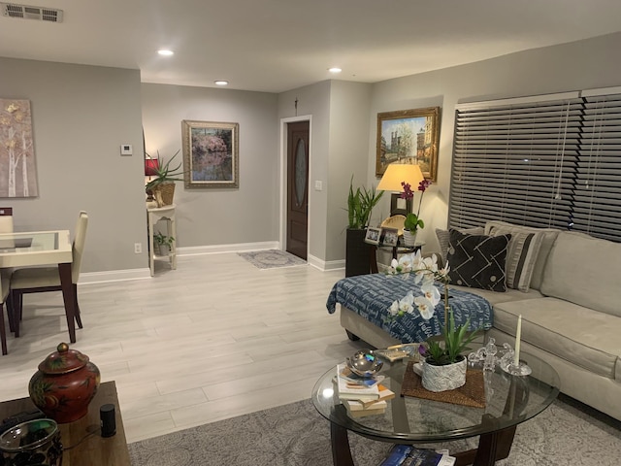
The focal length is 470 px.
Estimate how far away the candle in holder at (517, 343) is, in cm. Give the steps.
Endpoints: (519, 315), (516, 366)
True size ~ 24.2 cm
Apparent size = sqrt((519 - 516)**2 + (366 - 315)**2) = 51 px
Distance = focal length * true size / apparent size = 470 * 24.2 / 51 = 223.0 cm
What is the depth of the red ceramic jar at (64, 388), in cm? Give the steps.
Endpoints: (83, 353), (46, 416)
True size ~ 27.4 cm
Apparent size = sqrt((83 - 46)**2 + (416 - 353)**2) = 73 px
Distance = focal length * true size / apparent size = 470 * 27.4 / 73 = 176.4 cm
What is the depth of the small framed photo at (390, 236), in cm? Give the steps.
Endpoints: (389, 227), (389, 246)
True size ~ 18.1 cm
Apparent size = 246 - 227 = 19 px
Distance = focal length * true size / apparent size = 470 * 18.1 / 19 = 447.7 cm
